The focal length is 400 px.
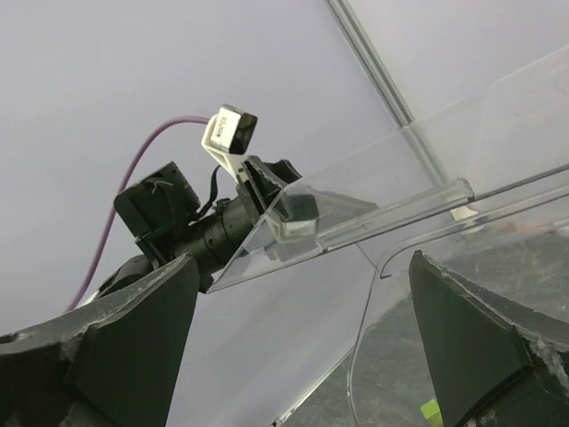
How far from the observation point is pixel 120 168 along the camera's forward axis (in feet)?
2.327

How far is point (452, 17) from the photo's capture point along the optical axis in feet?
2.135

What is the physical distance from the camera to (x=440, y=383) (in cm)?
11.4

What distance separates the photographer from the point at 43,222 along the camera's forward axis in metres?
0.677

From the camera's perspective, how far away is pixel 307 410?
2.507ft

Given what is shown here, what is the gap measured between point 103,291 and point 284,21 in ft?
2.055

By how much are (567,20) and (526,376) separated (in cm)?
62.9

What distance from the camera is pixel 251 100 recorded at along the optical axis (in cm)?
78.0

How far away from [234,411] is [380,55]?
81.5 cm

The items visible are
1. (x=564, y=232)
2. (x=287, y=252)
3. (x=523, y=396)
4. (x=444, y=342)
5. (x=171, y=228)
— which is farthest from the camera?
(x=564, y=232)

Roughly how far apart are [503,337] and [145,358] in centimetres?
8.4

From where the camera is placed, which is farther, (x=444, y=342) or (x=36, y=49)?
(x=36, y=49)

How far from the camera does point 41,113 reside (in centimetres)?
66.0

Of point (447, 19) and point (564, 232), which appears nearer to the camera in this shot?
point (447, 19)

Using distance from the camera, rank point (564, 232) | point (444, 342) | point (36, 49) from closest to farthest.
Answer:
point (444, 342)
point (36, 49)
point (564, 232)

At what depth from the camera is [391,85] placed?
0.856 metres

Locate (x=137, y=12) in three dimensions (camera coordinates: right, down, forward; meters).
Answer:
(-0.249, -0.344, 0.696)

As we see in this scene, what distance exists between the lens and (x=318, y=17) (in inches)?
31.90

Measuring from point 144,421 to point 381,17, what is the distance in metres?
0.837

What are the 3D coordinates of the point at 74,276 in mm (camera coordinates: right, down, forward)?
(-361, 108, 703)

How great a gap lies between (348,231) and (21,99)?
592 millimetres

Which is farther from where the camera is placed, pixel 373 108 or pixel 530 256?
pixel 373 108

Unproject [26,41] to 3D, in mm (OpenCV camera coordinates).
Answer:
(-402, -269, 644)
